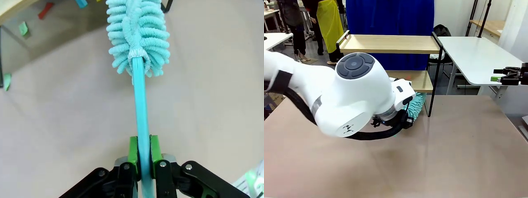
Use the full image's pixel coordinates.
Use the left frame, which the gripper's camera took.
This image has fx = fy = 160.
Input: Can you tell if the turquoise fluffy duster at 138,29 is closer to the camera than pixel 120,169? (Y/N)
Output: N
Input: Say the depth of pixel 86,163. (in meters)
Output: 0.262 m
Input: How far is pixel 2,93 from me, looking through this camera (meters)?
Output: 0.270 m
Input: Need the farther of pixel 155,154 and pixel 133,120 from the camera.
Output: pixel 133,120
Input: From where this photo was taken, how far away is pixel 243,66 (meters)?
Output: 0.303 m
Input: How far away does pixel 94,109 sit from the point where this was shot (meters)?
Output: 0.275 m
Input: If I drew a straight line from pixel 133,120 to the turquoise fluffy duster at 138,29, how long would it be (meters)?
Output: 0.174 m
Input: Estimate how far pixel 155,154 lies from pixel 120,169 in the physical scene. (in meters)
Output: 0.031 m
